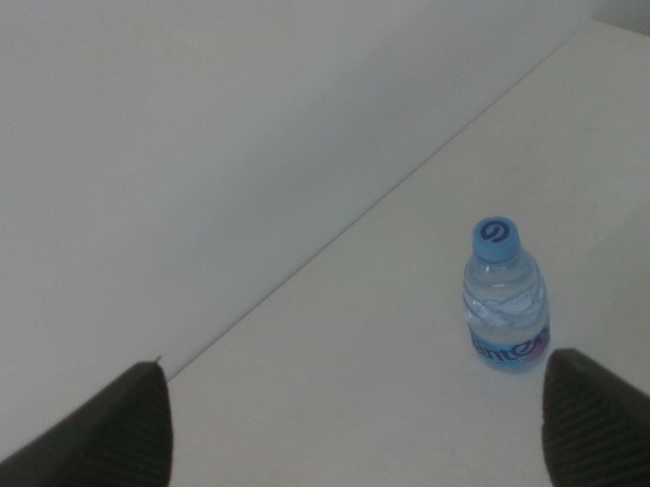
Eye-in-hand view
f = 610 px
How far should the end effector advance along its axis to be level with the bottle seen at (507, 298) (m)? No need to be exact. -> Roughly 0.29 m
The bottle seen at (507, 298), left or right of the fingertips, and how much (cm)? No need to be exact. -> Right by 12 cm
